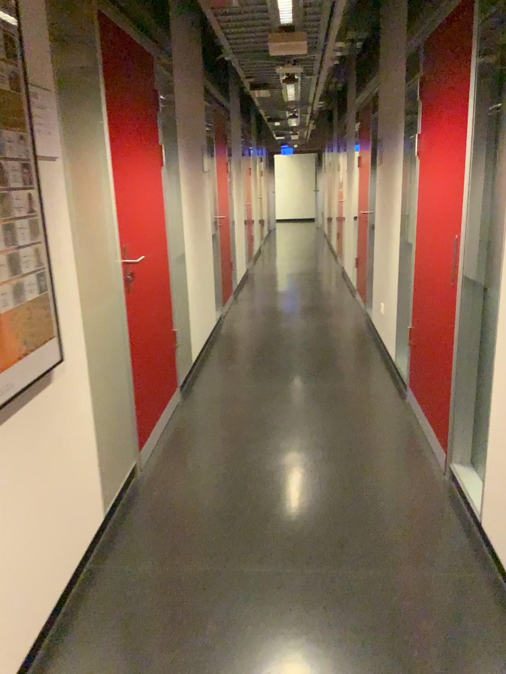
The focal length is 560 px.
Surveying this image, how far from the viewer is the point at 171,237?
149 inches

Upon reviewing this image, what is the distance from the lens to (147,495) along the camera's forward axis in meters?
2.62

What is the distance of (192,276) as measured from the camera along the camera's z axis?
4.25 meters

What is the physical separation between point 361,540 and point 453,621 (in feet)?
1.58

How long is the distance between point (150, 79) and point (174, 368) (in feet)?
5.72

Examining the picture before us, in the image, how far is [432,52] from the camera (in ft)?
9.13

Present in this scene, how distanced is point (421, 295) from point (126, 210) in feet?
5.53

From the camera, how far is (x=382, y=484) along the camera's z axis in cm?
263

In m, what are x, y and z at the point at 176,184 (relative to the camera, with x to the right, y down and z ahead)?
(-0.52, -1.01, 3.89)

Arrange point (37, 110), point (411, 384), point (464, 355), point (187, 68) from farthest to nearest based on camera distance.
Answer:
point (187, 68) → point (411, 384) → point (464, 355) → point (37, 110)

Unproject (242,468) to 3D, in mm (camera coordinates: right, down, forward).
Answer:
(-48, 703, 2838)

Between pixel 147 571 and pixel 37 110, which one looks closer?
pixel 37 110

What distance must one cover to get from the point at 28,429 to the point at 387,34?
150 inches

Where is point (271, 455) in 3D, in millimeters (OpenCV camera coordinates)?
(103, 665, 2965)

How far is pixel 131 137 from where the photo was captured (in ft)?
9.14

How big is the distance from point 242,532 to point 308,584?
1.34ft

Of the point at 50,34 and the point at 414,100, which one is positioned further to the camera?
the point at 414,100

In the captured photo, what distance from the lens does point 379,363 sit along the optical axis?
4.30m

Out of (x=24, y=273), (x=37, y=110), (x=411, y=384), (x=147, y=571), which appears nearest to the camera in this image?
(x=24, y=273)

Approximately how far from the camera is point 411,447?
2.98m

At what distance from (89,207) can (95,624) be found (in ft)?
4.97

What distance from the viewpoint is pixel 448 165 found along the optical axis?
269 centimetres
